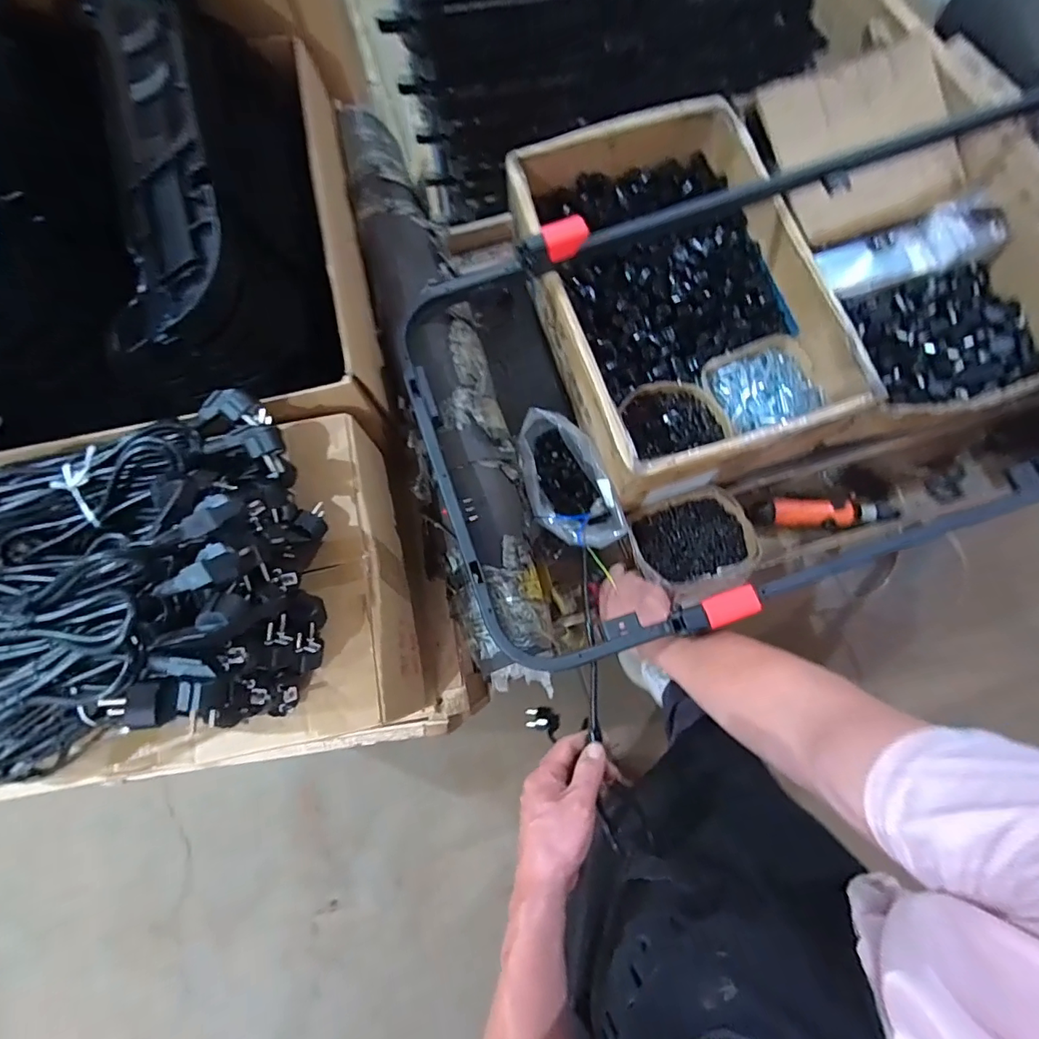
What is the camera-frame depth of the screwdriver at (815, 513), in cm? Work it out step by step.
Opposite edges: (748, 513), (900, 513)
Physical span parallel to the image plane: about 23.8 cm
Span in the image = 900 - 748 = 152 px
Focal length: about 520 px
Depth = focal length * physical span / span in the image = 520 * 23.8 / 152 = 81.4 cm
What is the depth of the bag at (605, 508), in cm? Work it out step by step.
Opposite edges: (536, 407), (592, 549)
Physical span parallel to the image plane: about 22.3 cm
Span in the image = sqrt((592 - 536)^2 + (549 - 407)^2) = 153 px
Depth = focal length * physical span / span in the image = 520 * 22.3 / 153 = 75.8 cm
